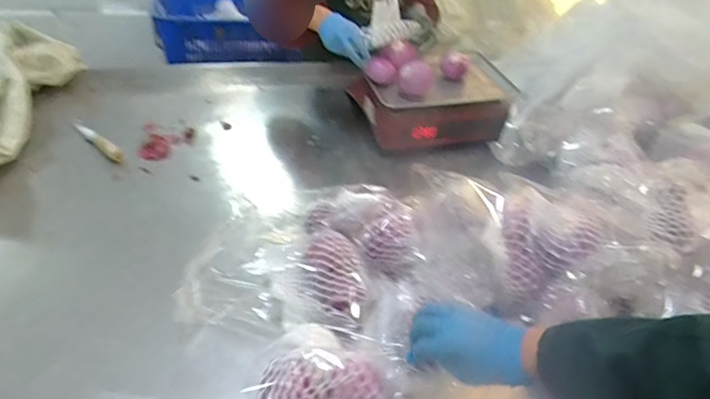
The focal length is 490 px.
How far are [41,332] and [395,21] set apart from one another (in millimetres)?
898

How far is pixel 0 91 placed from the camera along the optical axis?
1017 mm

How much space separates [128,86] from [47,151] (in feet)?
1.044

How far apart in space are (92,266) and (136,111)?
1.571ft

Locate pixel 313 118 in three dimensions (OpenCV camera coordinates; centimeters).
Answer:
(-9.8, -19.4, 116.9)

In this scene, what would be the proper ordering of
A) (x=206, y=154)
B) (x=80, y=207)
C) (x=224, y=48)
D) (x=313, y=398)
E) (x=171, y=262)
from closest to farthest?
(x=313, y=398)
(x=171, y=262)
(x=80, y=207)
(x=206, y=154)
(x=224, y=48)

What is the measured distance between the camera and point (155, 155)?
39.81 inches

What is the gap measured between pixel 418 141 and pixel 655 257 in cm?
58.5

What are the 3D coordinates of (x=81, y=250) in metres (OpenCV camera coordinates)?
(-0.456, 0.084, 0.813)

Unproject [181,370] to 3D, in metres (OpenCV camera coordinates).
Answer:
(-0.225, 0.223, 0.634)

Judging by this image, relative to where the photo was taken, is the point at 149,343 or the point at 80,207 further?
the point at 80,207

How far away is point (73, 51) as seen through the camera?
1.164m

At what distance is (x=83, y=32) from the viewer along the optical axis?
1855 millimetres

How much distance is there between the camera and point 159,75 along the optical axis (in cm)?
129.4

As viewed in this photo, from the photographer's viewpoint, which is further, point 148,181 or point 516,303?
point 148,181

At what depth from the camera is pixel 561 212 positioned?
2.202 feet

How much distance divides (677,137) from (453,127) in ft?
1.511

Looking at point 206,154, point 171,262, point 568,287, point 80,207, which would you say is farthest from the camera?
point 206,154

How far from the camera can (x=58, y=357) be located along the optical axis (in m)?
0.636

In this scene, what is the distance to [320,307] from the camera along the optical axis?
657 mm

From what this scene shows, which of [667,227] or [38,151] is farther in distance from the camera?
[38,151]

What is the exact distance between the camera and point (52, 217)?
864 millimetres

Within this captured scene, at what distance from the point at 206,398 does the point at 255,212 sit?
0.338 metres
